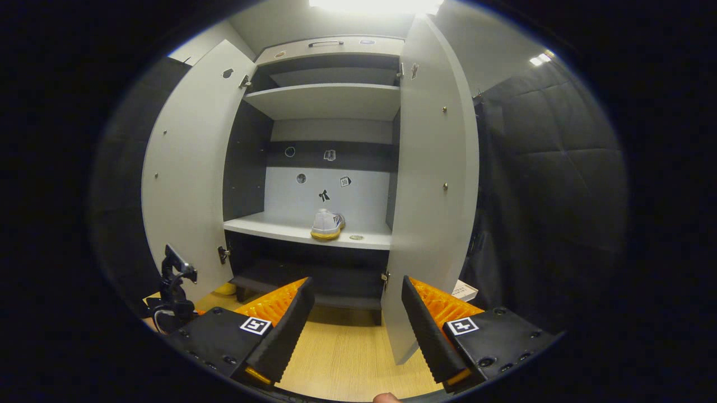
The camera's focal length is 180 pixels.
Camera-to-top shelf located at <327, 98> range? No need to be exact. About 450 mm
Less than 400 mm from the camera: is that where the point at <302, 129> is? Yes or no? No
Find the distance between the point at <228, 140> and the camera. No need to be exact. About 373 mm
Checking: how far is the top shelf located at <327, 98> from the point at <302, 129>? No need to be exact. About 215 mm
How far back from the lens is the point at <397, 309>? No need to be exact. About 262 mm
What's the depth to the point at <409, 187>? No need to be exact. About 297 mm
Need depth of the point at <252, 236> from the camera. No need to be exact. About 558 mm
